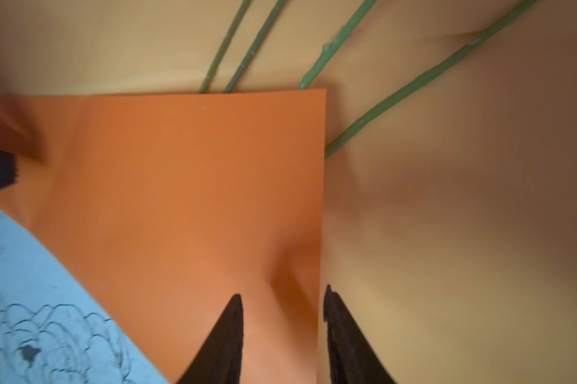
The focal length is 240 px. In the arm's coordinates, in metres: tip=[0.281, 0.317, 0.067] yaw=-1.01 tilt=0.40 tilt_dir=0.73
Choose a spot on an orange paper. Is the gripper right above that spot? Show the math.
Orange paper: pixel (167, 192)
Spot straight below the gripper: (286, 263)
Error right in the image ≈ -0.074 m
Error up in the image ≈ 0.036 m
Image right, in the arm's axes = (cos(yaw), sin(yaw)) = (cos(-1.01), sin(-1.01)) = (0.532, -0.847)
Image up, in the arm's axes = (-sin(yaw), cos(yaw)) = (0.847, 0.532)
Move = error right × image right + error up × image up = -0.074 × (0.532, -0.847) + 0.036 × (0.847, 0.532) = (-0.009, 0.082) m
Goal = tip + move = (0.281, 0.317) + (-0.009, 0.082) = (0.272, 0.399) m
Length of the move = √((-0.009)² + 0.082²) = 0.082 m
Lined up (within 0.02 m)? 0.082 ≥ 0.02, so no
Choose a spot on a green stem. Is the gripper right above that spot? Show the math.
Green stem: pixel (436, 71)
Spot straight below the gripper: (286, 263)
Error right in the image ≈ 0.085 m
Error up in the image ≈ 0.102 m
Image right, in the arm's axes = (cos(yaw), sin(yaw)) = (cos(-1.01), sin(-1.01)) = (0.532, -0.847)
Image up, in the arm's axes = (-sin(yaw), cos(yaw)) = (0.847, 0.532)
Move = error right × image right + error up × image up = 0.085 × (0.532, -0.847) + 0.102 × (0.847, 0.532) = (0.132, -0.018) m
Goal = tip + move = (0.281, 0.317) + (0.132, -0.018) = (0.413, 0.299) m
Length of the move = √(0.132² + (-0.018)²) = 0.133 m
Lined up (within 0.02 m)? 0.133 ≥ 0.02, so no
